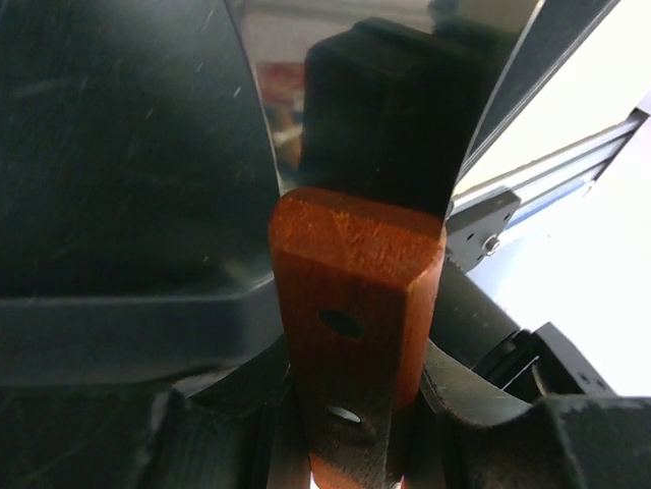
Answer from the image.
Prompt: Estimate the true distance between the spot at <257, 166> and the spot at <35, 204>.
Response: Roughly 5.2cm in a straight line.

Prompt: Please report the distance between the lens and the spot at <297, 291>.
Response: I'd say 6.8cm.

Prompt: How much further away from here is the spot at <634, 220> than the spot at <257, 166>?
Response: by 27.5cm

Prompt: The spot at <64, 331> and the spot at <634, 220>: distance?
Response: Approximately 46.2cm.

